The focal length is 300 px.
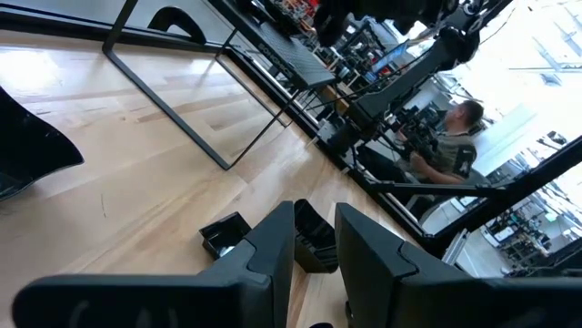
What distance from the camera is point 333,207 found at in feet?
1.86

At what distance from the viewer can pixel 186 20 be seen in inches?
24.54

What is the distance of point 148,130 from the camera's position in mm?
347

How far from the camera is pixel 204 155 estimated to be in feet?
1.28

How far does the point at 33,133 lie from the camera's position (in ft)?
0.69

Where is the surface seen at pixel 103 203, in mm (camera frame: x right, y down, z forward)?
(-158, 31, 243)

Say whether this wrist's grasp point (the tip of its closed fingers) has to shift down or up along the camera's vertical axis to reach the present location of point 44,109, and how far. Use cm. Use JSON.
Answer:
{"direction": "up", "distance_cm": 7.1}

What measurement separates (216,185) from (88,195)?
14.6 centimetres

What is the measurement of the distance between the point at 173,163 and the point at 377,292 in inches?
12.32

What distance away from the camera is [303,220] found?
38.9 cm

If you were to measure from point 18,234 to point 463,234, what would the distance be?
32.74 inches

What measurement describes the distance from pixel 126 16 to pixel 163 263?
1.053 feet

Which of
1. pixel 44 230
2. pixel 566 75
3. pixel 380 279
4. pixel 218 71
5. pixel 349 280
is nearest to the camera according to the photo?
pixel 380 279

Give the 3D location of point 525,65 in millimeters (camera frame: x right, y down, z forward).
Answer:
(2999, -1311, 3762)

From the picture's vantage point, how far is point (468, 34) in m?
0.63

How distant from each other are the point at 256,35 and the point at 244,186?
0.19 m

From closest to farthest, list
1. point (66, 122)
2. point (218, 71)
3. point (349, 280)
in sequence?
point (349, 280) < point (66, 122) < point (218, 71)

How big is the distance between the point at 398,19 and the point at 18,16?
1.582 feet

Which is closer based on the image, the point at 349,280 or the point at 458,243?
the point at 349,280

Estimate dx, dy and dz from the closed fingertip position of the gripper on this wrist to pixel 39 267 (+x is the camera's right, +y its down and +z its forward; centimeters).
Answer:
(-17.1, 4.5, 7.5)

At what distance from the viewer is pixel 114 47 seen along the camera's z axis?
41.6 centimetres

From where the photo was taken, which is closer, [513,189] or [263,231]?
[263,231]

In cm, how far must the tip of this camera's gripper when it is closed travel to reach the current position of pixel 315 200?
42.6

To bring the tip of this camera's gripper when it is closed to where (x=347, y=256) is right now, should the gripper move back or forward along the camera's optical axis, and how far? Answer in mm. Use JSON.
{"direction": "back", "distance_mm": 20}

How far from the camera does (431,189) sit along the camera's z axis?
2.426ft

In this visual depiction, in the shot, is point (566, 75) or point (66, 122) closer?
point (66, 122)

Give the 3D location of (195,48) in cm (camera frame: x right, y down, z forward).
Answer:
(-21.2, -25.6, 63.8)
